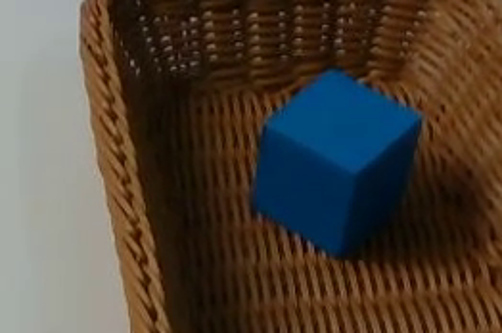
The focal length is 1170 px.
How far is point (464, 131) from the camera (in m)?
0.565
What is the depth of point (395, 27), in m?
0.605
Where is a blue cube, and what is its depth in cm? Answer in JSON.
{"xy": [338, 148], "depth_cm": 50.0}
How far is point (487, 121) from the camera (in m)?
0.546
